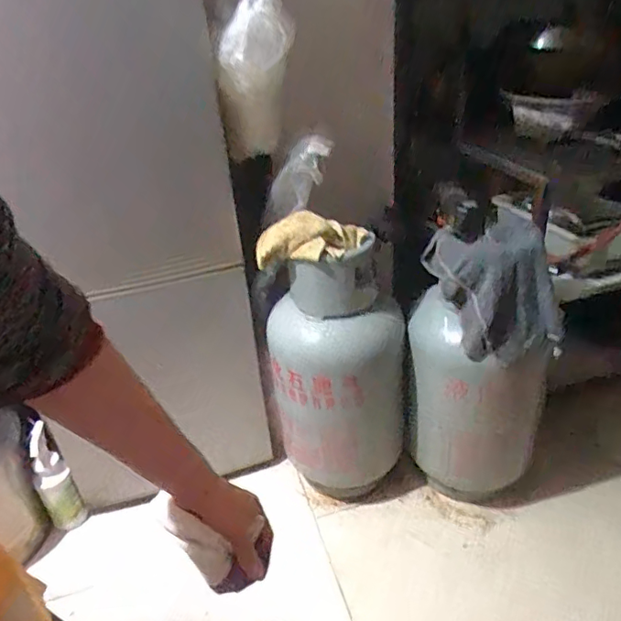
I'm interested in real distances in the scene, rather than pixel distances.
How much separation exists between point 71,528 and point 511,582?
1047mm

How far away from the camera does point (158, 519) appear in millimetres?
1356

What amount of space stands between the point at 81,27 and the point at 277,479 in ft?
3.649

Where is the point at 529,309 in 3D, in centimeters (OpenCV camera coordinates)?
(40.3, -0.3, 97.8)

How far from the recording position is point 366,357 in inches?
47.93

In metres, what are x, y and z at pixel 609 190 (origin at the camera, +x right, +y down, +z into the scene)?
(0.731, -0.292, 1.299)

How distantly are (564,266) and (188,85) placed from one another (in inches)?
38.37

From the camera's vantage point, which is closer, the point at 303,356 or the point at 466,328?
the point at 466,328

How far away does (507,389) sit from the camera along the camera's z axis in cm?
108.4

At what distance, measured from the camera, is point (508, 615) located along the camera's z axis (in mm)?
1121

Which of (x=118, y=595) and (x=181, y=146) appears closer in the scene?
(x=181, y=146)

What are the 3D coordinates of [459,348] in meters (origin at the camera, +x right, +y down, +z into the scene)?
(0.310, 0.079, 1.106)

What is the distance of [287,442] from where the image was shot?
1319 mm

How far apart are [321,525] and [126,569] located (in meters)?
0.487

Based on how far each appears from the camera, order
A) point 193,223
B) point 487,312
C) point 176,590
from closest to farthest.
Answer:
point 487,312
point 193,223
point 176,590

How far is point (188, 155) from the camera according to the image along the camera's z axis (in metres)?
1.096

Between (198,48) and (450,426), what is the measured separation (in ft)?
3.167

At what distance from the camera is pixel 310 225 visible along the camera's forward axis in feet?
3.555

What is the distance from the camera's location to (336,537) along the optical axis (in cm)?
130.5

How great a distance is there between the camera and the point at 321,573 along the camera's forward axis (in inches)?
49.51

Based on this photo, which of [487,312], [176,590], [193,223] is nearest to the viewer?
[487,312]

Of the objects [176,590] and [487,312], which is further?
[176,590]

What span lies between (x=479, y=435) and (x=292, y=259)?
59.2 cm
